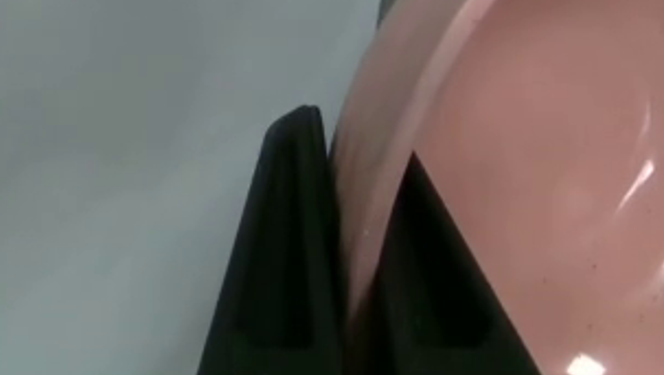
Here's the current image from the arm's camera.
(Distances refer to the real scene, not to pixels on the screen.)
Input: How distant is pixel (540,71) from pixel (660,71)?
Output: 2.8 centimeters
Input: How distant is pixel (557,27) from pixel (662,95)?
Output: 3.2 centimeters
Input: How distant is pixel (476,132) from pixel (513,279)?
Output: 3.5 centimeters
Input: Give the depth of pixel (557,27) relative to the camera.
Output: 13.5 centimeters
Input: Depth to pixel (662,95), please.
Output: 15.0 centimeters
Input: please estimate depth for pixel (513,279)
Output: 15.3 centimeters
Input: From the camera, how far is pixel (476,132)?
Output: 13.6 centimeters
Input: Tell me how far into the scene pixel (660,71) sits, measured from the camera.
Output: 14.7 centimeters
